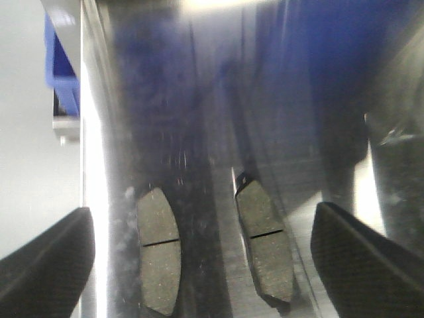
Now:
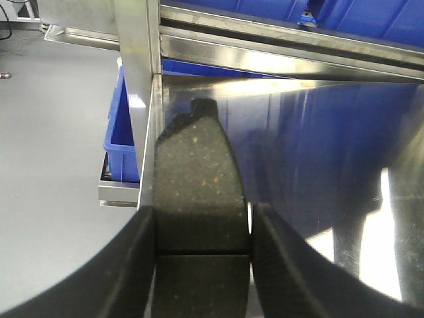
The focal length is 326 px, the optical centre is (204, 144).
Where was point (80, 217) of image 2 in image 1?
[44, 152]
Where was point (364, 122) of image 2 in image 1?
[362, 37]
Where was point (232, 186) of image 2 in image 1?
moved
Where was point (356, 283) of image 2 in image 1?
on the gripper
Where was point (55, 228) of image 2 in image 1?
[20, 167]
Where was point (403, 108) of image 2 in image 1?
[407, 12]
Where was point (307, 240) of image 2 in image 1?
[299, 208]
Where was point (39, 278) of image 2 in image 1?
[14, 220]
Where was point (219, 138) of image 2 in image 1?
moved
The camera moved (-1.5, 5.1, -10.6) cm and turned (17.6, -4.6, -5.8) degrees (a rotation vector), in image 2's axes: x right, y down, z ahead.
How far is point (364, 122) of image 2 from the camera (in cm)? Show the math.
Same point in image 1: (362, 37)
Lens distortion: small
Without the rotation = (362, 37) rotated by (-17.6, 4.6, 5.8) degrees = (393, 156)
Parallax in y = 156 - 122 = 34 px
Pixels from centre = 156 - 144 = 12 px
Depth = (focal length · move down - pixels from centre · move ahead) / parallax = (326 · 5.1 - 12 · (-10.6)) / 34 = (1662.6 - (-127.2)) / 34 = 1789.8 / 34 = 52.6 cm
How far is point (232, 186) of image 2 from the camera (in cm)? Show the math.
Same point in image 1: it moved, so can't triangulate
Depth by eye ≈ 10.9 cm
